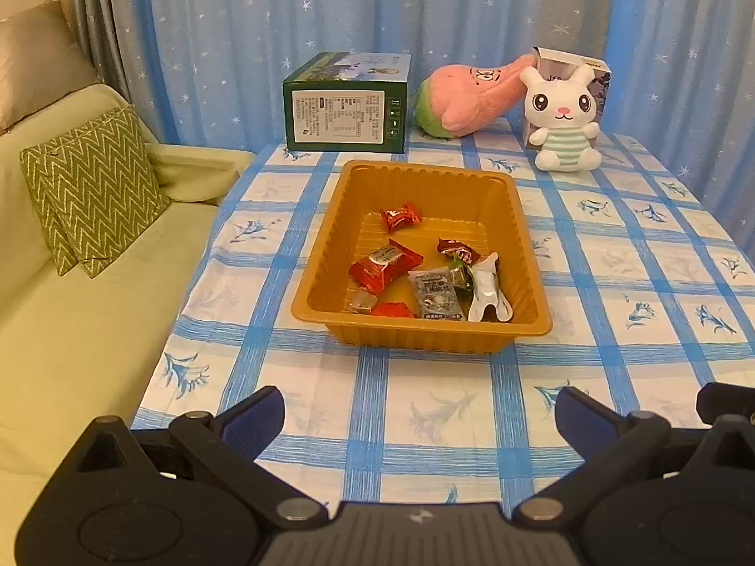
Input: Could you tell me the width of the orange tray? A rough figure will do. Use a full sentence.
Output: The real width of the orange tray is roughly 0.21 m.
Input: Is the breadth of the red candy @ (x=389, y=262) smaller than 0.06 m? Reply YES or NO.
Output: YES
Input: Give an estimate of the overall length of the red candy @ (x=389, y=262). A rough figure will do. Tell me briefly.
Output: The estimated length of the red candy @ (x=389, y=262) is 0.06 m.
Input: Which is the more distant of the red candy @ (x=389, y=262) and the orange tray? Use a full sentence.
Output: Of the pair the red candy @ (x=389, y=262) and the orange tray, the one farther out is the orange tray.
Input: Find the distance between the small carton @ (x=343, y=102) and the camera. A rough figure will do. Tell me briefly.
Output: The depth of the small carton @ (x=343, y=102) is 0.61 m.
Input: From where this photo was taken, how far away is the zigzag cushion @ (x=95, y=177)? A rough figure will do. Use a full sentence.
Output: The estimated depth of the zigzag cushion @ (x=95, y=177) from the camera is 0.83 m.
